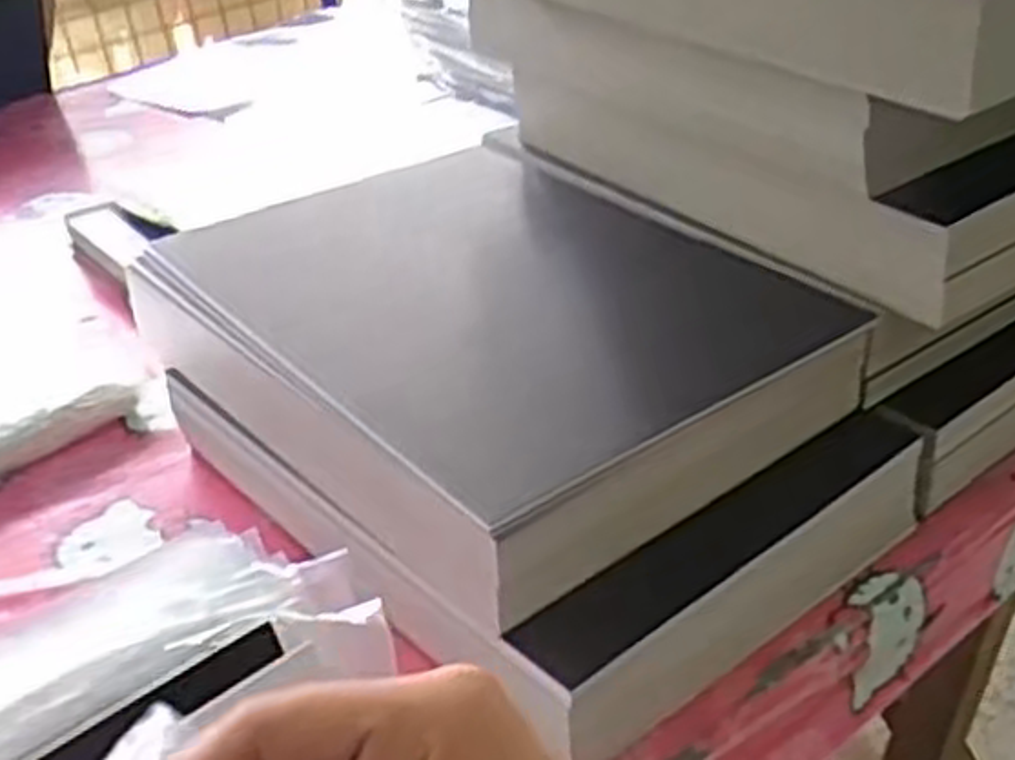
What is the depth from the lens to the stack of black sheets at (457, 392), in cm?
71.1
